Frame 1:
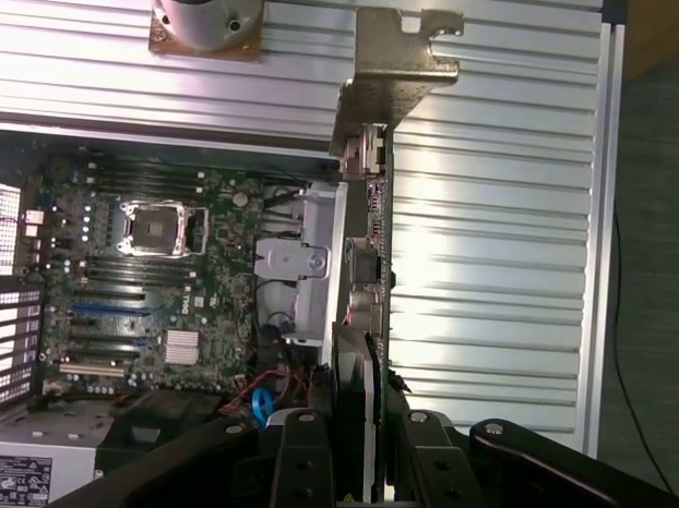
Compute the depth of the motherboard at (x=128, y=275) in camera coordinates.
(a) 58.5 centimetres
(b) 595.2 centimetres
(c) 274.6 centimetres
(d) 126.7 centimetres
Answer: a
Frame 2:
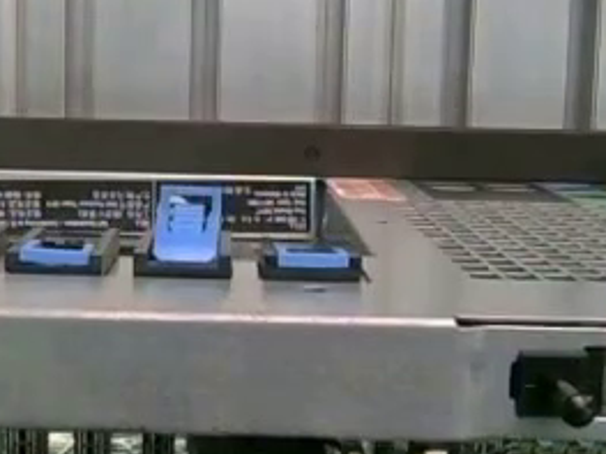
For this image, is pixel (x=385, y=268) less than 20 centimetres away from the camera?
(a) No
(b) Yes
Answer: b
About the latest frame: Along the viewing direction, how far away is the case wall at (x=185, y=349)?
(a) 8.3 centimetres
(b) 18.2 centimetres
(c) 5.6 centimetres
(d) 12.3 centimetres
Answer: d
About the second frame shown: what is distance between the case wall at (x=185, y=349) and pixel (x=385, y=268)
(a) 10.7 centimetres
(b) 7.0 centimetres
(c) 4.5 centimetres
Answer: c
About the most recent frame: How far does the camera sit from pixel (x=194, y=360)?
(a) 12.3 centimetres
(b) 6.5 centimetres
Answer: a
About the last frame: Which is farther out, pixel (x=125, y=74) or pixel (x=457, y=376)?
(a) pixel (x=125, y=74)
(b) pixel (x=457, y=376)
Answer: a
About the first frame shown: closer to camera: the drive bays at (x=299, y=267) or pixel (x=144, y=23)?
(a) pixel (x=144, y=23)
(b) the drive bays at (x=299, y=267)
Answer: b
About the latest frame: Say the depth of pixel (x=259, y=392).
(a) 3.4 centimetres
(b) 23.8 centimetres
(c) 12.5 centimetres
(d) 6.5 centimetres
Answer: c
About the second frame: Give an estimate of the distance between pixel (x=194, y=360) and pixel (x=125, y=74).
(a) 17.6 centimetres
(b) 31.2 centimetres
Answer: a
